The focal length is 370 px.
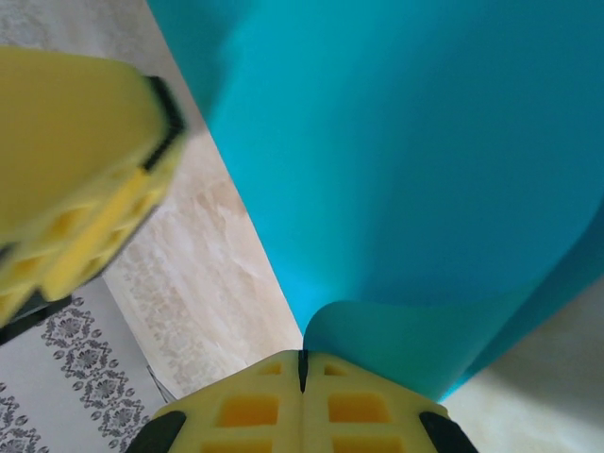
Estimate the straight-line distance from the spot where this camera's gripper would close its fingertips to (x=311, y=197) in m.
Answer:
0.045

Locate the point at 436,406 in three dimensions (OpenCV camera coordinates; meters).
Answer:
(0.024, 0.031, 0.065)

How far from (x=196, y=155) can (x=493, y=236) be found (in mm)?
113

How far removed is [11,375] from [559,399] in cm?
66.4

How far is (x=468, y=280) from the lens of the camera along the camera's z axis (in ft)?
0.243

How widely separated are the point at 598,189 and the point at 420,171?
2.8cm

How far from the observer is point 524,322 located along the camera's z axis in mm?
70

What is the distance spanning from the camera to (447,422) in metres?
0.060

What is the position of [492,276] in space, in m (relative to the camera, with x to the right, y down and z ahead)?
(0.036, 0.009, 0.070)

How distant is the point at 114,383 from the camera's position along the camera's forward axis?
0.602 meters

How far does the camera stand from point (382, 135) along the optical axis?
0.074 meters

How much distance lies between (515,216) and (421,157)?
0.064 feet

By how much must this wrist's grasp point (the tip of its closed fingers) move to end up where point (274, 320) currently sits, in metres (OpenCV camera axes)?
(-0.013, 0.003, 0.065)

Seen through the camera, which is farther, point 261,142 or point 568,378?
point 261,142

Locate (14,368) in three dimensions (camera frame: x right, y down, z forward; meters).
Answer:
(-0.408, 0.196, 0.521)

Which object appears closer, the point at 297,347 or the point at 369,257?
the point at 369,257

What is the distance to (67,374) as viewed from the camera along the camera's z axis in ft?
1.839

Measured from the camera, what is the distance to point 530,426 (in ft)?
0.267

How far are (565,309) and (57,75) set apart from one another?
96 mm

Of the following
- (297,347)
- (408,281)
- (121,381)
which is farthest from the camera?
(121,381)

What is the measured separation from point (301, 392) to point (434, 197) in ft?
0.148

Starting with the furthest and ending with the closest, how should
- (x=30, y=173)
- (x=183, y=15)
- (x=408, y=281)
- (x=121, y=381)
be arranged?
(x=121, y=381), (x=183, y=15), (x=408, y=281), (x=30, y=173)

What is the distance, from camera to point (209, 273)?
19.4 cm

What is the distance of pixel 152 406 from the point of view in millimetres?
641

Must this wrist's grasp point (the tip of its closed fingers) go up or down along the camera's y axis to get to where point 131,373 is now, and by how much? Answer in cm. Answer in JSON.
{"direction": "down", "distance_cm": 20.4}

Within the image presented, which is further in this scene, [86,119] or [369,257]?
[369,257]

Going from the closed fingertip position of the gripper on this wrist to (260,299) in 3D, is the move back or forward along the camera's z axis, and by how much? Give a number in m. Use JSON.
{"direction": "forward", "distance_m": 0.066}
